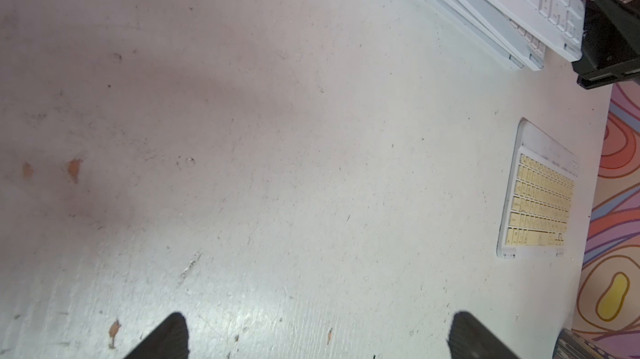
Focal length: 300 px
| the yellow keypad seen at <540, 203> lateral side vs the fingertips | Right. |
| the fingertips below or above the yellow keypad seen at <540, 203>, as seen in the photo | Below. |
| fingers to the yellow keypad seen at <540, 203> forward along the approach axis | 10.5 inches. |
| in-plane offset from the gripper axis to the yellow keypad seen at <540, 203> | Right 11.5 inches, then down 5.5 inches. |
